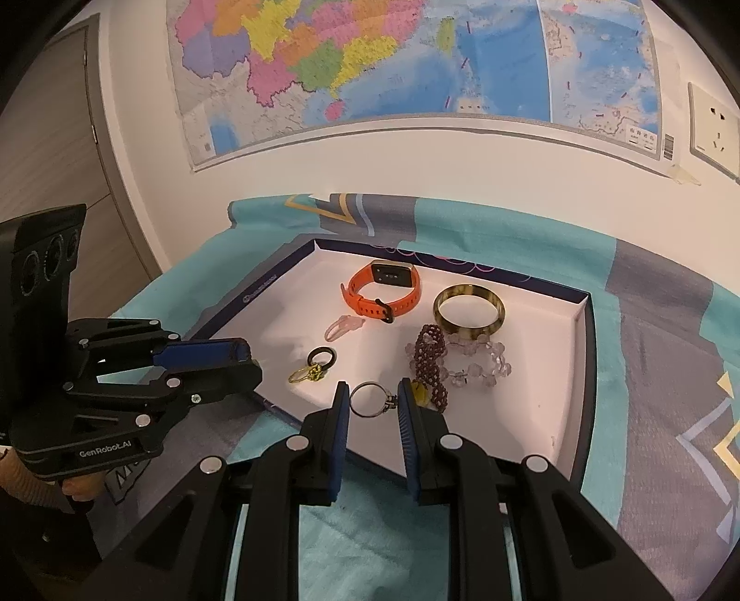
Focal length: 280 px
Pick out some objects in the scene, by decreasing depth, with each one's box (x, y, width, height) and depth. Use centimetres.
1. orange smart band: [341, 260, 80, 63]; 26.7 cm
2. pink hair clip: [324, 315, 41, 27]; 23.8 cm
3. gold ring: [433, 284, 72, 56]; 20.9 cm
4. gold ring: [288, 363, 34, 21]; 20.7 cm
5. white shallow box: [213, 244, 382, 240]; 15.7 cm

